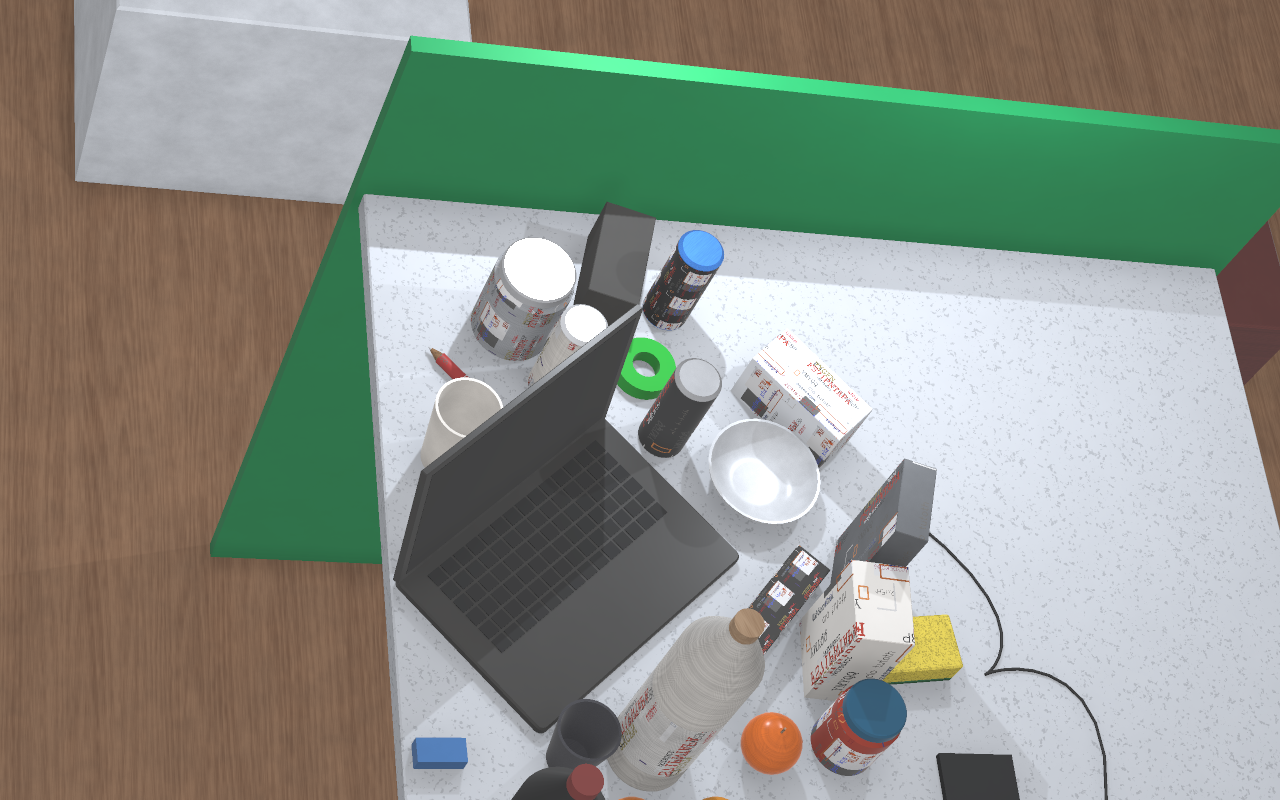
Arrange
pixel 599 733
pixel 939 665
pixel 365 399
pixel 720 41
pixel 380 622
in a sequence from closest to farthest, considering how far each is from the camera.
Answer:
pixel 599 733 → pixel 939 665 → pixel 365 399 → pixel 380 622 → pixel 720 41

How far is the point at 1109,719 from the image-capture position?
9.557ft

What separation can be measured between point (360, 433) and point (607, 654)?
79.1 cm

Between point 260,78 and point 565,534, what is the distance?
1.216 meters

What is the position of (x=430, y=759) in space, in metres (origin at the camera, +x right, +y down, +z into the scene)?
(-0.206, 0.354, 2.615)

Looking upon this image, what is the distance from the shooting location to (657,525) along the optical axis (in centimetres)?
284.1

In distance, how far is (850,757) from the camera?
2729 millimetres

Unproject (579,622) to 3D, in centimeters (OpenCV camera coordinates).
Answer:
(-6.3, 23.1, 275.2)

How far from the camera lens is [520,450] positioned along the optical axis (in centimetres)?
272.9

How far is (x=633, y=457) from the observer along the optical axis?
9.430ft

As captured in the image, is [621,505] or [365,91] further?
[365,91]

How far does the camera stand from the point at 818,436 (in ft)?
9.561

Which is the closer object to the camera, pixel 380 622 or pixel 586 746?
pixel 586 746

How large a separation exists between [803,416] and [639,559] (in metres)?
0.255

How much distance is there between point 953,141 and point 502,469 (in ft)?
2.185

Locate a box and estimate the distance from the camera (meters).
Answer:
[856, 629], 2.688 meters

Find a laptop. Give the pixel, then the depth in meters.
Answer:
(554, 539), 2.792 meters

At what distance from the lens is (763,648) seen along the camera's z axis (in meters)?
2.775

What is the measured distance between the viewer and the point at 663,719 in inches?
101.18
